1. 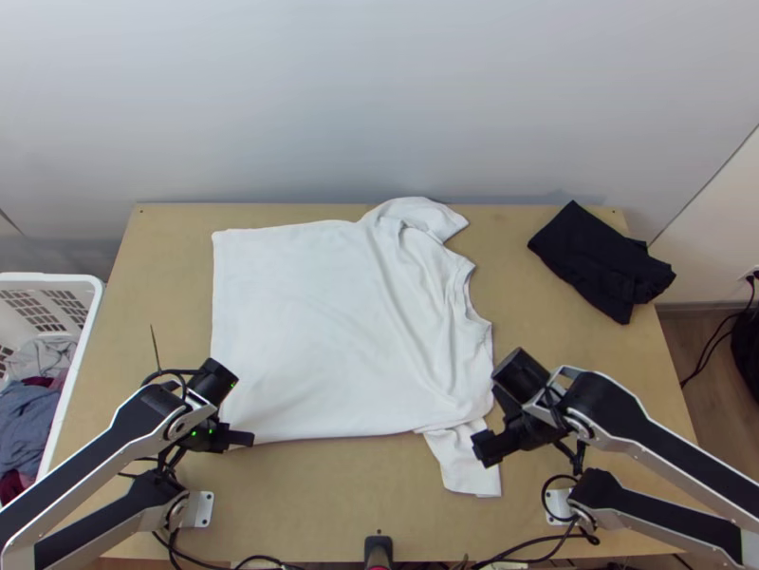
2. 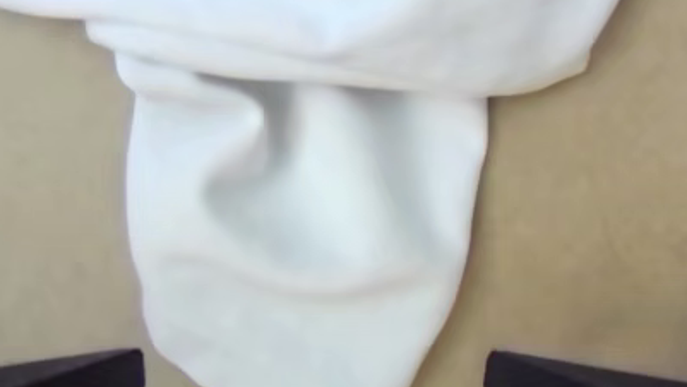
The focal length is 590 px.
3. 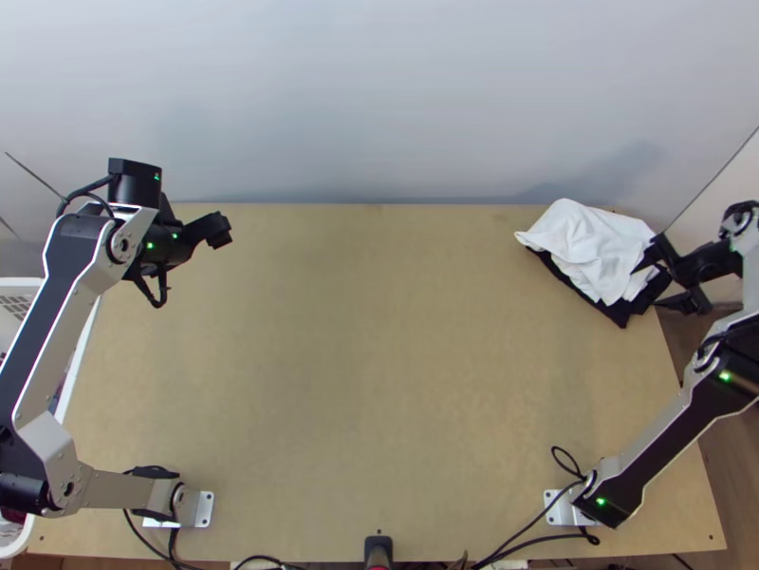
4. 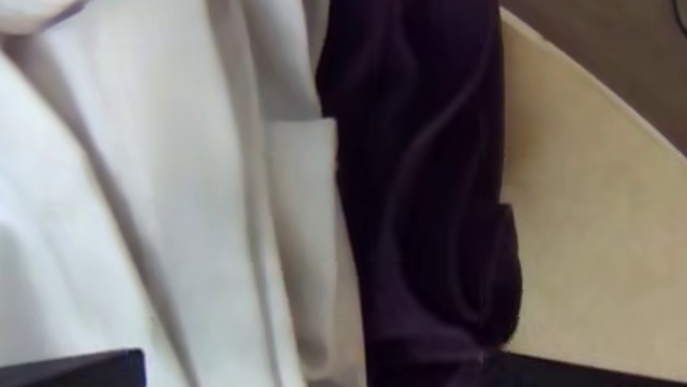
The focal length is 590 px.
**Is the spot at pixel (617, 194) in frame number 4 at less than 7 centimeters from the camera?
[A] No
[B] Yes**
A

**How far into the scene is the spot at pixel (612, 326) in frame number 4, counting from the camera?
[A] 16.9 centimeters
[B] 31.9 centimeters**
A

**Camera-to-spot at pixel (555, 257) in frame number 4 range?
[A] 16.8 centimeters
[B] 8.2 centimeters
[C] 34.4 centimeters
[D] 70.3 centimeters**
A

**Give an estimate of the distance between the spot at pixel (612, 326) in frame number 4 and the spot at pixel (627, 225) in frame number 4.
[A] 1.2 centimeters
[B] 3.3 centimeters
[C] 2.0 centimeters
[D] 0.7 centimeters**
B

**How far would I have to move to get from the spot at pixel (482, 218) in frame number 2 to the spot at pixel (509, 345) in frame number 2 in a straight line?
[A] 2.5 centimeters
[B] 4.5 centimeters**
B

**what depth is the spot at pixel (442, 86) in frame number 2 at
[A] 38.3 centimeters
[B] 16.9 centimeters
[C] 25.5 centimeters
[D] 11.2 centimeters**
B

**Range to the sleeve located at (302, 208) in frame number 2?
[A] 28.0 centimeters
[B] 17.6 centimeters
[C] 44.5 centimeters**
B

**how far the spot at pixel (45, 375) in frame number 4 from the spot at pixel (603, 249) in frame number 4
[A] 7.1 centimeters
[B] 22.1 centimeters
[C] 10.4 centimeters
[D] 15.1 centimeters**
D

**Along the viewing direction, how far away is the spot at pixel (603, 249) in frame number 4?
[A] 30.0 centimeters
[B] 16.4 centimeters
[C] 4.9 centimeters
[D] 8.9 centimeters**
B

